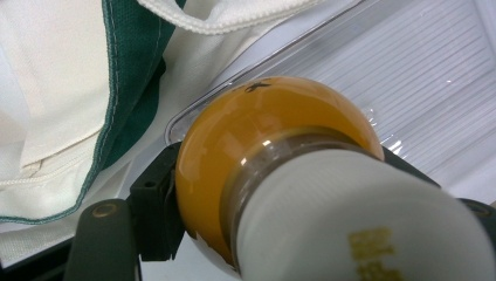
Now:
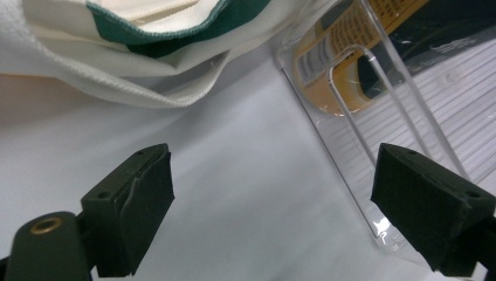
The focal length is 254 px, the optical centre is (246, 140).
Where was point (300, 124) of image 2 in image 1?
hidden
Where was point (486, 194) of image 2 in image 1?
on the gripper
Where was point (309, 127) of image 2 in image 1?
hidden
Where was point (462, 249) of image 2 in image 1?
on the gripper
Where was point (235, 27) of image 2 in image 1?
[126, 152]
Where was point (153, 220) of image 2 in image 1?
on the gripper
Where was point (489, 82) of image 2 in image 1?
[412, 116]
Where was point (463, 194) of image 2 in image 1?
on the gripper
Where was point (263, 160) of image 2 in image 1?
hidden
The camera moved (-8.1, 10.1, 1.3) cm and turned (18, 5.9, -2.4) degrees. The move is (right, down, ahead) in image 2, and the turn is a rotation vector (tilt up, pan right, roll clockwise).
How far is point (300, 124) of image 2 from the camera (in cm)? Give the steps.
Same point in image 1: hidden, so can't triangulate
Depth by eye ≈ 16.3 cm
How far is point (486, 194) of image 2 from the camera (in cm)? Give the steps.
Same point in image 1: it moves with the camera, so can't triangulate
Depth by eye ≈ 6.3 cm
